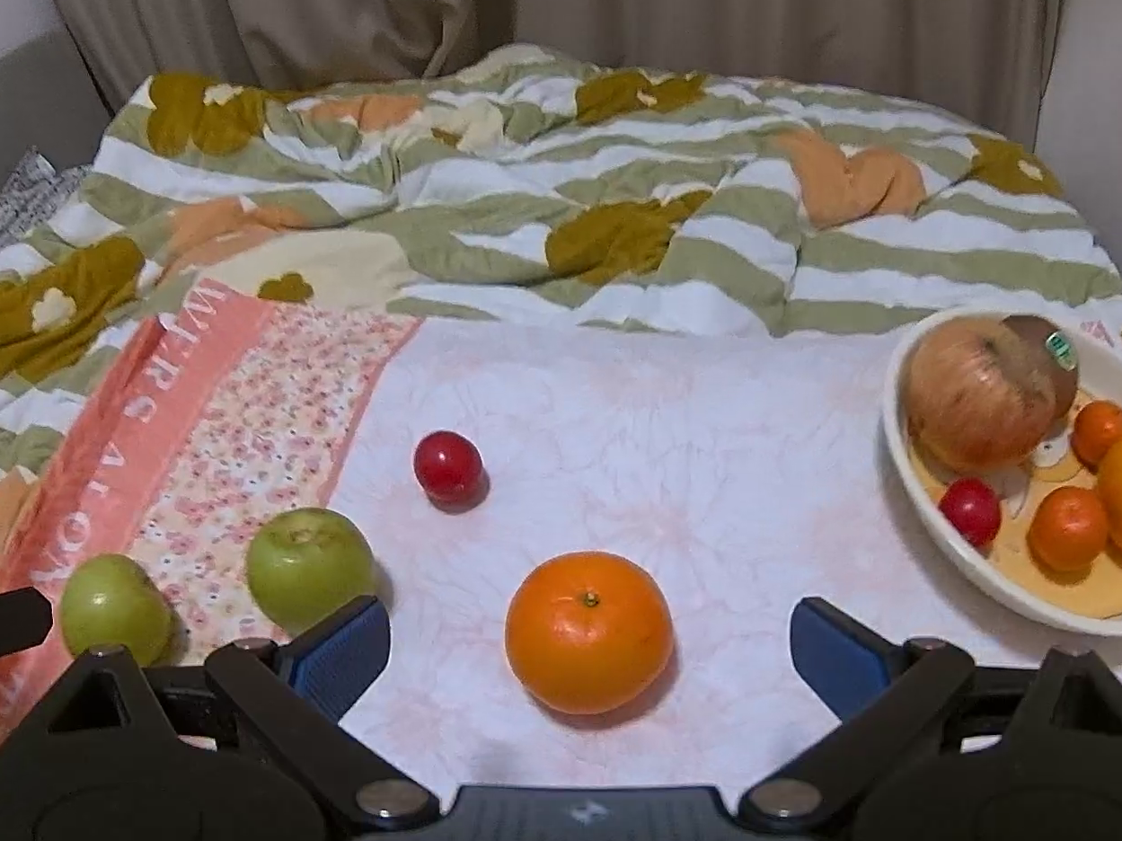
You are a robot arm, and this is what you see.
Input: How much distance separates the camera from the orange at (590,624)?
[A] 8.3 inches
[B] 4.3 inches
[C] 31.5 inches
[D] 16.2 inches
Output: A
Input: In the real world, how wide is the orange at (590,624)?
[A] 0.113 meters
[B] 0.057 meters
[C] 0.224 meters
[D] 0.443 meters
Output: B
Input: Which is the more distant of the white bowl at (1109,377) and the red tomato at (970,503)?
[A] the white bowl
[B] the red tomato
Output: A
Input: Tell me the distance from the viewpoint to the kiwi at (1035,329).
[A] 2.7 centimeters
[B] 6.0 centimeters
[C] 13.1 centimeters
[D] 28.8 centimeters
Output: D
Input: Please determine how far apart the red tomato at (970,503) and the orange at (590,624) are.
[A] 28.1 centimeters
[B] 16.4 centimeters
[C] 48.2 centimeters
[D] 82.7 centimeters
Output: B
